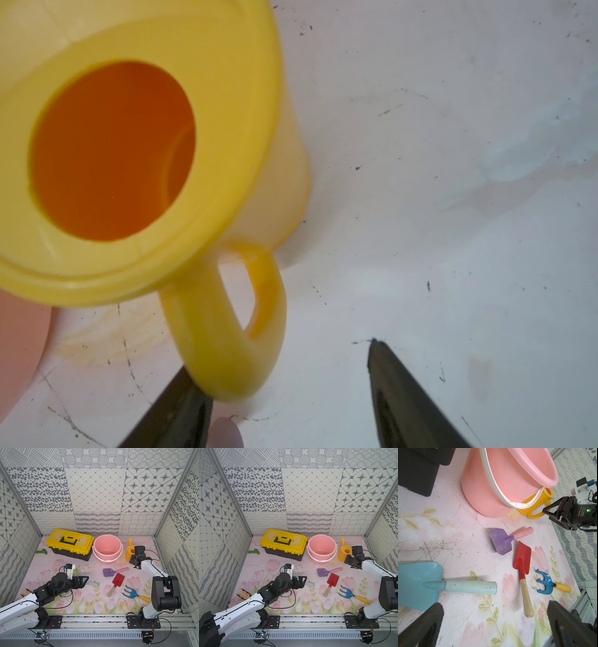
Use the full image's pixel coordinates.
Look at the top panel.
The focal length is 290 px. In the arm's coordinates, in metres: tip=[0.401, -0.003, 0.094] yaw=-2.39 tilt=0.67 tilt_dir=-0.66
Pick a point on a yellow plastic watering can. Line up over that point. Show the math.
Yellow plastic watering can: pixel (9, 174)
Spot straight below the gripper: (305, 316)
Offset right in the picture ≈ -0.062 m
Offset up in the picture ≈ 0.049 m
Picture right, in the arm's axes = (cos(yaw), sin(yaw)) = (cos(-2.39), sin(-2.39)) = (-0.731, -0.683)
Picture up, in the arm's axes = (-sin(yaw), cos(yaw)) = (0.683, -0.731)
Move = offset right × picture right + offset up × picture up = -0.062 × (-0.731, -0.683) + 0.049 × (0.683, -0.731) = (0.079, 0.007) m
Goal = tip + move = (0.401, -0.003) + (0.079, 0.007) = (0.480, 0.004) m
Distance to move = √(0.079² + 0.007²) = 0.079 m
Lined up already (within 0.02 m)? 0.079 ≥ 0.02, so no
